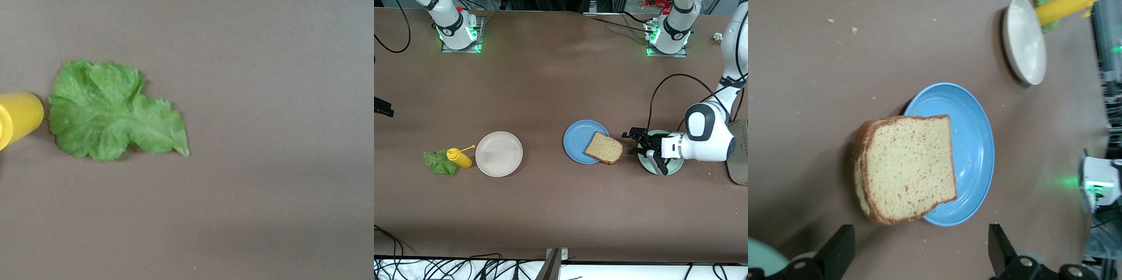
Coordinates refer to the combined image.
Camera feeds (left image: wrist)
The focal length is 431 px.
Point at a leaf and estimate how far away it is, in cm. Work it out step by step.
Location: (112, 113)
Endpoints: (49, 110), (179, 110)
Apparent size = 179 - 49 = 130 px
Actual size ≈ 14.8 cm
Distance from the camera = focal length × actual size / apparent size = 431 × 14.8 / 130 = 49.1 cm
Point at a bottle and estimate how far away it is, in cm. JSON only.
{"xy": [1, 123], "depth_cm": 35.9}
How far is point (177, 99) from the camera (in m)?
0.493
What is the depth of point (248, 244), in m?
0.532
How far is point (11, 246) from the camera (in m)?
0.542
